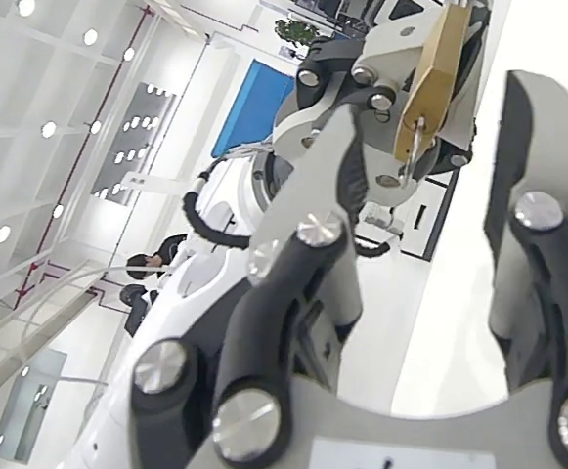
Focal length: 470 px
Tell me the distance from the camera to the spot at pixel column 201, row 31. 665 cm
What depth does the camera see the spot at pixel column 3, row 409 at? 713 cm
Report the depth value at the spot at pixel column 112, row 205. 728 cm
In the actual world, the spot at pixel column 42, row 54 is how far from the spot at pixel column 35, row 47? 18 cm
